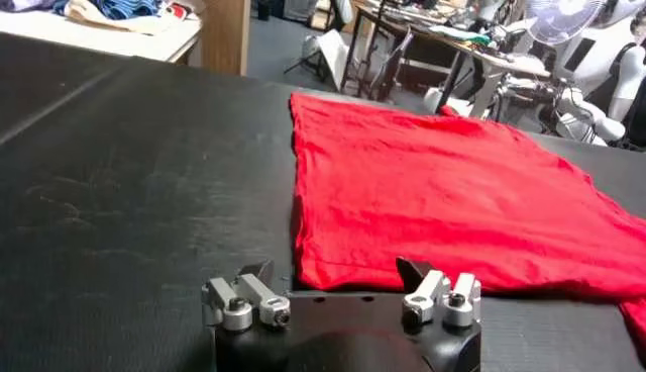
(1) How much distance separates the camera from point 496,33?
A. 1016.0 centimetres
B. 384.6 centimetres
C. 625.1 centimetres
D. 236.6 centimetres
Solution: D.
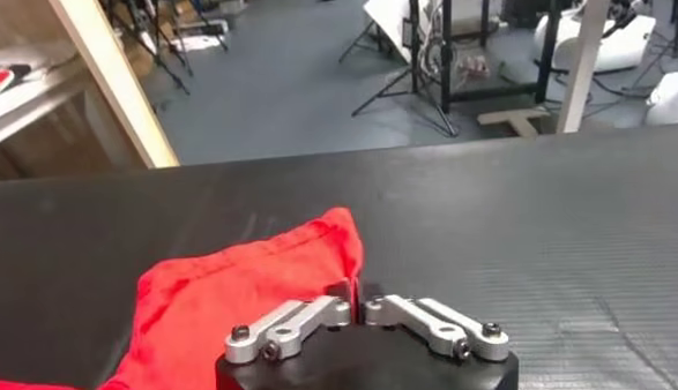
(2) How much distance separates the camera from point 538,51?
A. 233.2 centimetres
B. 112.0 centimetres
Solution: A.
